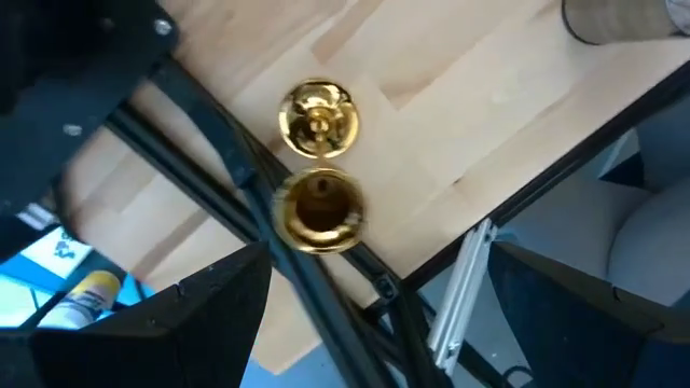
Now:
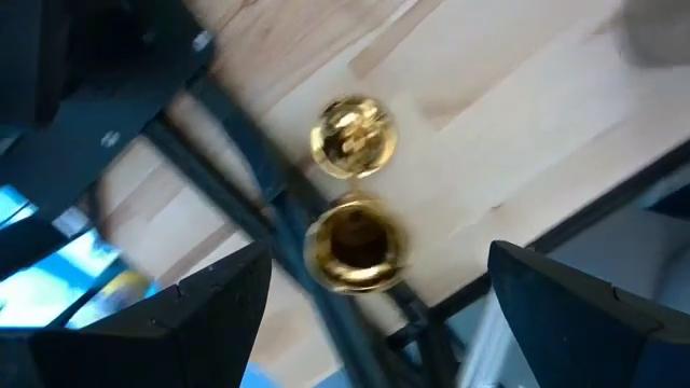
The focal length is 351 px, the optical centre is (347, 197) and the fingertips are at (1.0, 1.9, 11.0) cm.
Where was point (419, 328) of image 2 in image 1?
[391, 298]
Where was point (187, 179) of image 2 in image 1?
[155, 167]
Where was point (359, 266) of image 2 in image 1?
[324, 229]
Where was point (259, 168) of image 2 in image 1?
[226, 152]
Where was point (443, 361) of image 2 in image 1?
[414, 326]
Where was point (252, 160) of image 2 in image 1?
[220, 144]
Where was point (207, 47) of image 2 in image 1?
[171, 33]
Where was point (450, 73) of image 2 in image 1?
[408, 55]
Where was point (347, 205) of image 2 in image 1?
[312, 172]
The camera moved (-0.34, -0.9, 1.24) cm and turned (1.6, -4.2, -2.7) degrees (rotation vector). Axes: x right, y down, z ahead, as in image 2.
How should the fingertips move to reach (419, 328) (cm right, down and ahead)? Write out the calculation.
Same point in image 1: (391, 298)
Lens distortion: small
With the camera's turn undone = (391, 298) rotated by (-1.6, 4.2, 2.7) degrees = (413, 313)
Parallax in y = 313 − 328 = -15 px
Pixels from centre = 313 − 197 = 116 px
Depth = (focal length × move down − pixels from centre × move ahead) ÷ parallax = (351 × (-0.9) − 116 × 1.24) ÷ (-15) = (-315.9 − 143.84) ÷ (-15) = -459.74 ÷ (-15) = 30.6 cm
Right of the camera = (x − centre x) × depth ÷ focal length = (419 − 347) × 30.6 ÷ 351 = 6.3 cm
Down from the camera = (y − centre y) × depth ÷ focal length = (328 − 197) × 30.6 ÷ 351 = 11.4 cm
From the fingertips = (right, down, depth) − fingertips = (6.3, 11.4, 30.6) − (1.0, 1.9, 11.0) = (5.3, 9.5, 19.6) cm
Between the fingers? no
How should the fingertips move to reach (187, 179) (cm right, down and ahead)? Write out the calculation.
Same point in image 1: (155, 167)
Lens distortion: small
With the camera's turn undone = (155, 167) rotated by (-1.6, 4.2, 2.7) degrees = (189, 170)
Parallax in y = 170 − 179 = -9 px, too small to triangulate
Estimated depth ≈ 28.3 cm
Right of the camera = (x − centre x) × depth ÷ focal length = (187 − 347) × 28.3 ÷ 351 = -12.9 cm
Down from the camera = (y − centre y) × depth ÷ focal length = (179 − 197) × 28.3 ÷ 351 = -1.5 cm
From the fingertips = (right, down, depth) − fingertips = (-12.9, -1.5, 28.3) − (1.0, 1.9, 11.0) = (-13.9, -3.4, 17.3) cm
Between the fingers? no
